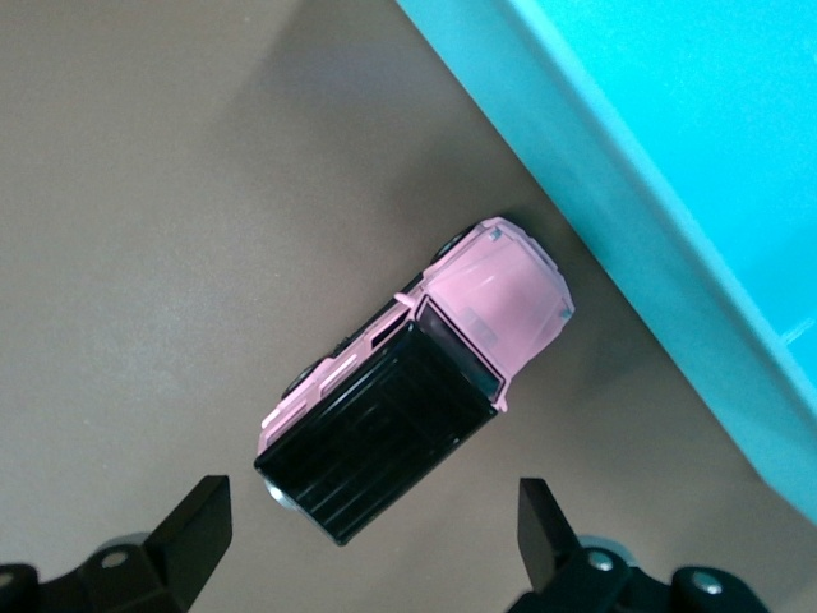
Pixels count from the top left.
Q1. In this picture, how far from the camera is the pink jeep toy at (x=421, y=382)? Tell me briefly.
A1. The pink jeep toy at (x=421, y=382) appears at a camera distance of 0.161 m.

Q2. is the pink jeep toy at (x=421, y=382) more right than the gripper fingers
A2. Yes

Q3. How long is a straight line from the fingertips to the turquoise bin at (x=664, y=153)? Tell me briefly.
A3. The turquoise bin at (x=664, y=153) lies roughly 0.165 m from the fingertips.

